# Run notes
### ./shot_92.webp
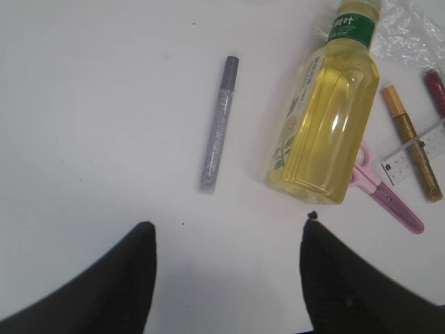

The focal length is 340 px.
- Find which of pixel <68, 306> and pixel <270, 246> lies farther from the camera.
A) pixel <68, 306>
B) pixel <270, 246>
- B) pixel <270, 246>
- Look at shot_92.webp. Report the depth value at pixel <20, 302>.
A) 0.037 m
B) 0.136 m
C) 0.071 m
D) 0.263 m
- D) 0.263 m
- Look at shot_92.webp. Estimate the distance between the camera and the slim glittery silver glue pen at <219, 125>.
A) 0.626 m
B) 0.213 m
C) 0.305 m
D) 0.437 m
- C) 0.305 m
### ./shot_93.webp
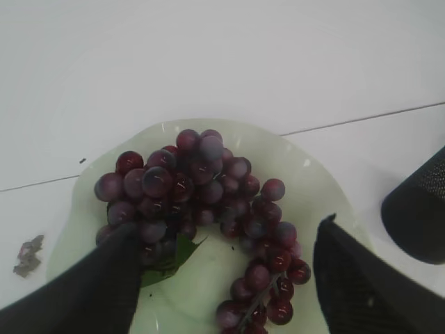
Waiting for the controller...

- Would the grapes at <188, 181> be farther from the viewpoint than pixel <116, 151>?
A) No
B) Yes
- A) No
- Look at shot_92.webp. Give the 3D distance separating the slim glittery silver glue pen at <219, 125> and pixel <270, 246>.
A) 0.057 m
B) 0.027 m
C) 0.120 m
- C) 0.120 m
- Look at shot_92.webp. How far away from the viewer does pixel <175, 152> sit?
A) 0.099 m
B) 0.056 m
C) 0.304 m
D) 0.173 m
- C) 0.304 m
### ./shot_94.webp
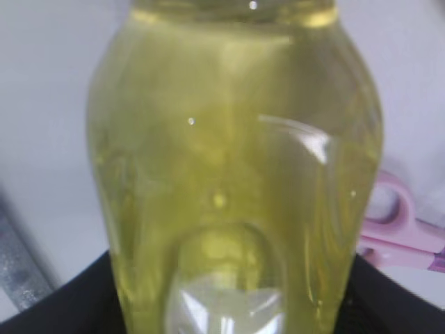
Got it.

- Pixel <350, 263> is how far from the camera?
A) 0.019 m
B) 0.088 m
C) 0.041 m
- B) 0.088 m
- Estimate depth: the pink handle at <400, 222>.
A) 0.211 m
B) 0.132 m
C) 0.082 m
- B) 0.132 m
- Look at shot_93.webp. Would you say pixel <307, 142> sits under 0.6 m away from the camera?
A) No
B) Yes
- B) Yes
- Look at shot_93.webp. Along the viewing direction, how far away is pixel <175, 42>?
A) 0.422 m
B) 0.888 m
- A) 0.422 m
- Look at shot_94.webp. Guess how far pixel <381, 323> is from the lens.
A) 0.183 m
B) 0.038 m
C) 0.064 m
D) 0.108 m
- C) 0.064 m
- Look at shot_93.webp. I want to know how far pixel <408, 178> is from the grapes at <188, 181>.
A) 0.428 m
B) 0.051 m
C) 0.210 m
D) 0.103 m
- C) 0.210 m
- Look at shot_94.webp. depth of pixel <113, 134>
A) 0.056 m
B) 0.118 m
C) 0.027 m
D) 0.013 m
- B) 0.118 m
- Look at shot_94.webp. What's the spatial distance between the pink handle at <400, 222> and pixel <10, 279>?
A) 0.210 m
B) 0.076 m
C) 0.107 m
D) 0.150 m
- D) 0.150 m
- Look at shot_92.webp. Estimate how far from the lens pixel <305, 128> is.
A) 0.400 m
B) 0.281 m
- B) 0.281 m
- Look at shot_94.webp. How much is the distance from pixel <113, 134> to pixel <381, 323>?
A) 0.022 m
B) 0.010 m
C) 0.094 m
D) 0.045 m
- C) 0.094 m
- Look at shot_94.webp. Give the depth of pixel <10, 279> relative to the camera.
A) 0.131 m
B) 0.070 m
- A) 0.131 m
